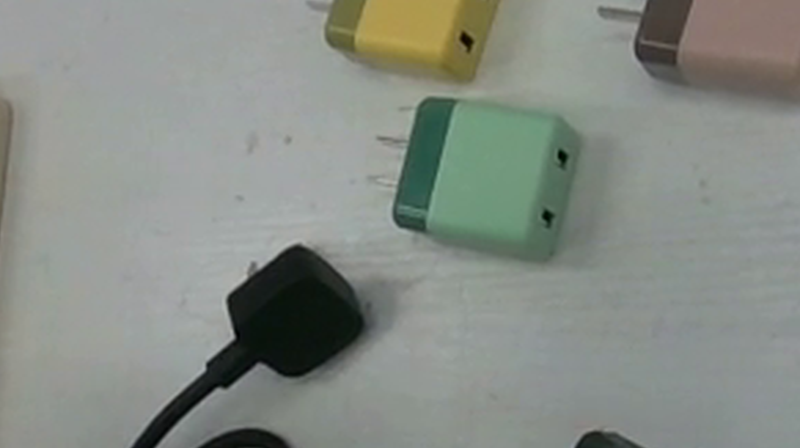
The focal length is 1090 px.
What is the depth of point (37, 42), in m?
0.451
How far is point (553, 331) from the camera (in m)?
0.323
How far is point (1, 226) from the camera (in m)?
0.451
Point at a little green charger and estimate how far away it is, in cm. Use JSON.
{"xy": [490, 177], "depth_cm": 31.1}
